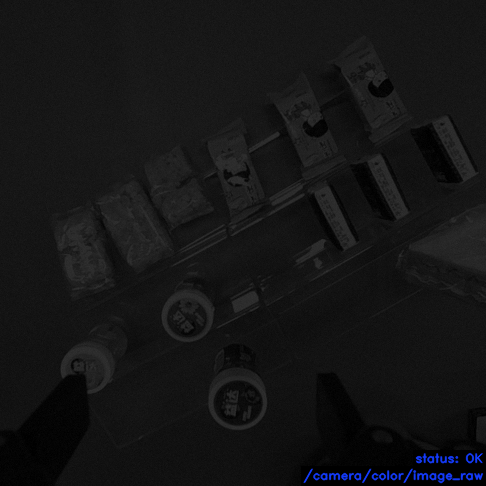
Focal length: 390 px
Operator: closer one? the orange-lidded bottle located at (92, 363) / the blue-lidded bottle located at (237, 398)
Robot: The blue-lidded bottle
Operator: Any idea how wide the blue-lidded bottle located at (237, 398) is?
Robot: About 5.2 cm
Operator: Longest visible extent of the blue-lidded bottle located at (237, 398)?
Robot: About 9.1 cm
